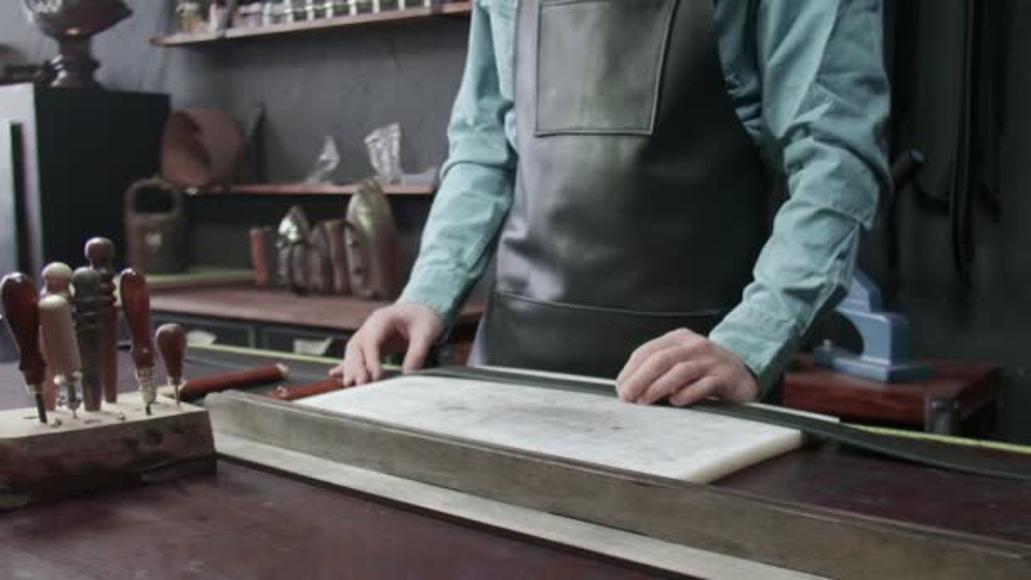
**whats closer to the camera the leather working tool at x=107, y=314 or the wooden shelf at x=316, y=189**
the leather working tool

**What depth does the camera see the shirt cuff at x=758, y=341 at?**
approximately 1.75 metres

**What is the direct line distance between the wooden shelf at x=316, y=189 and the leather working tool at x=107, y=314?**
approximately 1.91 metres

